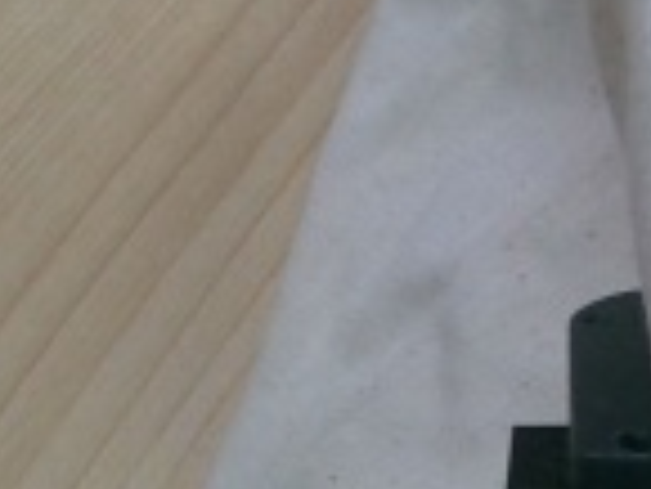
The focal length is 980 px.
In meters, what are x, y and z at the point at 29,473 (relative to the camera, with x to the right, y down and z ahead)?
(-0.050, 0.040, 0.183)

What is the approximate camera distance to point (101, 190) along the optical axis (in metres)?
0.202

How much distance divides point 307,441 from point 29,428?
0.051 meters

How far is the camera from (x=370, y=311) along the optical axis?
0.572 feet

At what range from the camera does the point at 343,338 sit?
0.570ft

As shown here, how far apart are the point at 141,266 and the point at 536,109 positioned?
7.8 cm

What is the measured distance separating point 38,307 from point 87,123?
0.125 ft

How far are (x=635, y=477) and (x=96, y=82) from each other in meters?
0.161

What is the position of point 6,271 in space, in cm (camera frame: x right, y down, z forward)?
(-5.7, 0.6, 20.0)

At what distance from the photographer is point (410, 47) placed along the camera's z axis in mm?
192

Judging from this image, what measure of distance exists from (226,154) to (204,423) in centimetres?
5.2

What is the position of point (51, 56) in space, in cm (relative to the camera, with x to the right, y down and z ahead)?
(-5.2, -3.7, 21.7)

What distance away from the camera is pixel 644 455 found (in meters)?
0.075

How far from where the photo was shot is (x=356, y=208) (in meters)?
0.183

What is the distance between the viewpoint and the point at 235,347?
0.181 m

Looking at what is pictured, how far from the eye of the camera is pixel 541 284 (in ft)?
0.545

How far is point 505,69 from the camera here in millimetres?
183
